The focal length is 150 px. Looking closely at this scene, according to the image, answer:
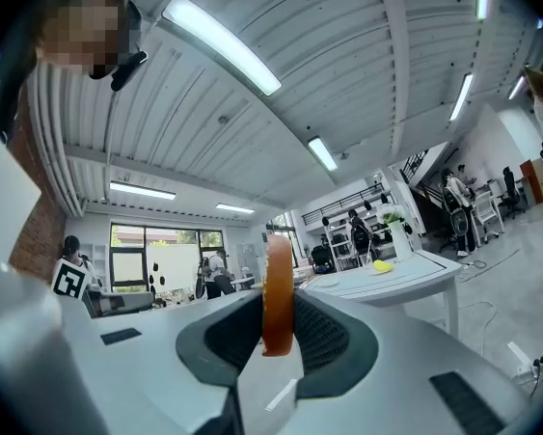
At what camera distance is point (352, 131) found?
2.383m

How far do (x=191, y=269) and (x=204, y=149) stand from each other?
371.4 cm

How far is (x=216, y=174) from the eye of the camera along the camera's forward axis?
2.876 metres

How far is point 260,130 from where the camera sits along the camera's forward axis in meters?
2.110

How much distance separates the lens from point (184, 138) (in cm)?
188.9

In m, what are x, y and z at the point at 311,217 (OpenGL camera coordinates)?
(1.907, 0.000, -6.848)

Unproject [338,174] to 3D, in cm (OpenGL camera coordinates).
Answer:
(194.0, 128.0, -392.3)

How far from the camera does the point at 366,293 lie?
45.2 cm

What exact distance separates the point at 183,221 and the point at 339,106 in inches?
191.32

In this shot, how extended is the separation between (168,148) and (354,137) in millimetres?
3474

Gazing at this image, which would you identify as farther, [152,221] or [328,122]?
[152,221]

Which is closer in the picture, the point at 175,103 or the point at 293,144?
the point at 175,103

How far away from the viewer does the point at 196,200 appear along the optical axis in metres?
3.646

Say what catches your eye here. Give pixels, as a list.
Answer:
- white plate (326, 282)

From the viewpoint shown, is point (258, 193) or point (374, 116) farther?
point (258, 193)

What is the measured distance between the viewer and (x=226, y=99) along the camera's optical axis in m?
1.518

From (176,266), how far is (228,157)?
3.589m

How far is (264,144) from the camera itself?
2408mm
